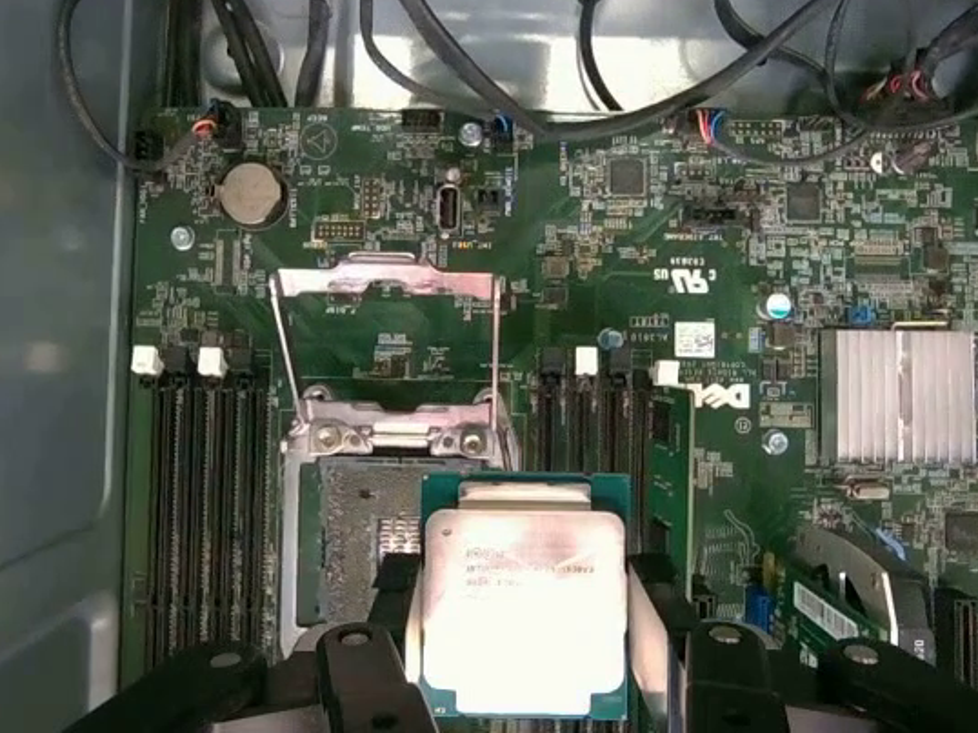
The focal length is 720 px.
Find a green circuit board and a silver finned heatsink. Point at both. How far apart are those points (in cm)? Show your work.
Green circuit board: at (644, 242), depth ≈ 23.6 cm
Silver finned heatsink: at (898, 395), depth ≈ 22.0 cm
Difference in the image plane ≈ 8.9 cm
Depth difference = 23.6 − 22.0 = 1.6 cm
Distance = √(difference in the image plane² + depth difference²) = √(8.9² + 1.6²) = 9.0 cm
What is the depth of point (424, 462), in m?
0.229
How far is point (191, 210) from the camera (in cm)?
23.8
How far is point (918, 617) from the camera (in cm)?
16.3
